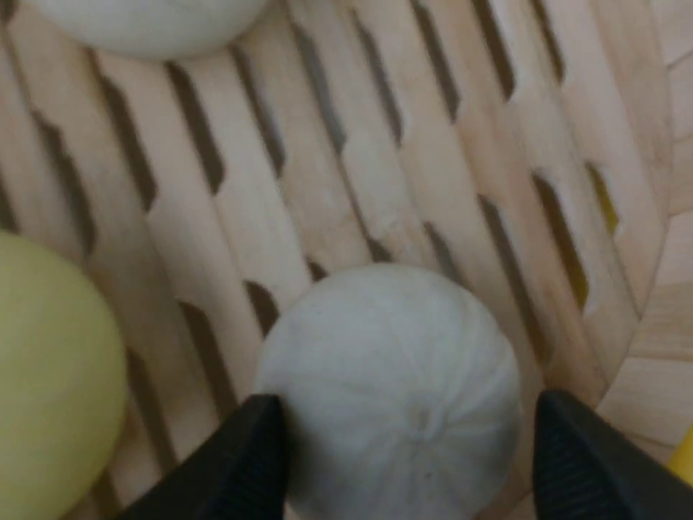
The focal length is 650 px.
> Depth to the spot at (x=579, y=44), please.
0.162 metres
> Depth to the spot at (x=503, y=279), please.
0.155 metres
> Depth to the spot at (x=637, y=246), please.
0.152 metres
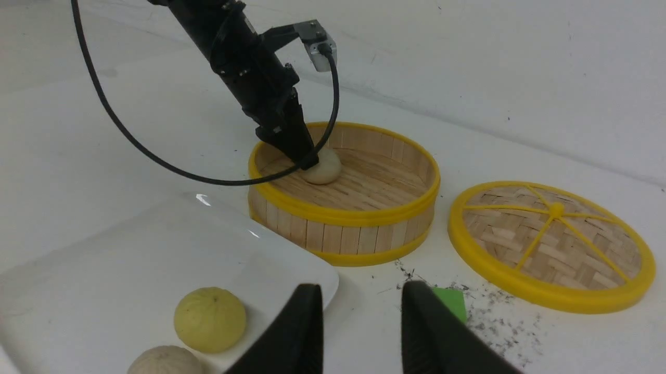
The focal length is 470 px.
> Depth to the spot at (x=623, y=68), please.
0.667 metres
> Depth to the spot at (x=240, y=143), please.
0.707 metres
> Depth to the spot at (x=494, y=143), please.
0.779 metres
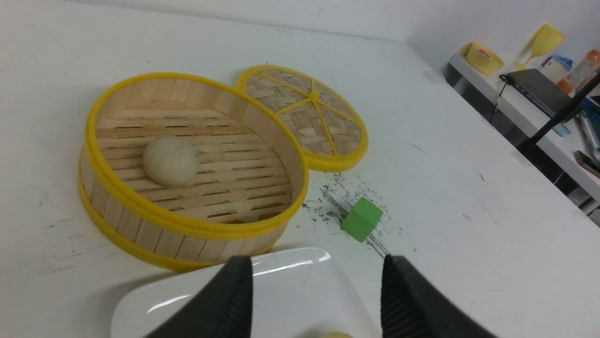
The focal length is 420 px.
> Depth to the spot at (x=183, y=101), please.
0.506 metres
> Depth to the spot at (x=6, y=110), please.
0.427 metres
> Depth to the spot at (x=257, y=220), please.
0.431 metres
